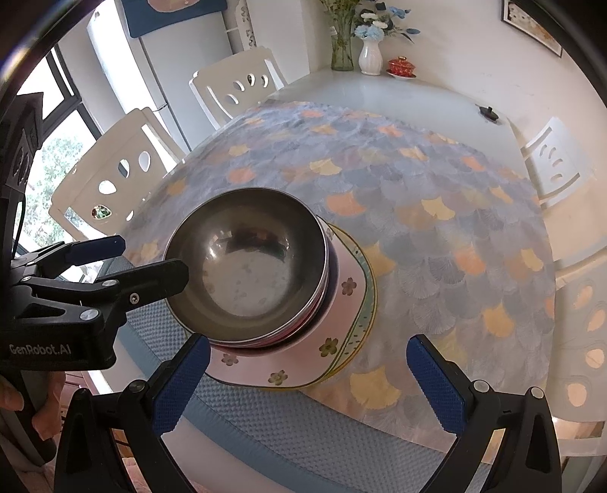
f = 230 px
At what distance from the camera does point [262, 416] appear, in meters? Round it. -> 0.20 m
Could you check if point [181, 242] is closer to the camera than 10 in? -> yes
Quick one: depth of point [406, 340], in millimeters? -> 218 mm
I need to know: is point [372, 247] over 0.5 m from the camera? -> no
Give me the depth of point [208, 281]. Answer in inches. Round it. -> 6 in
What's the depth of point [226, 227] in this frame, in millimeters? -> 171 mm
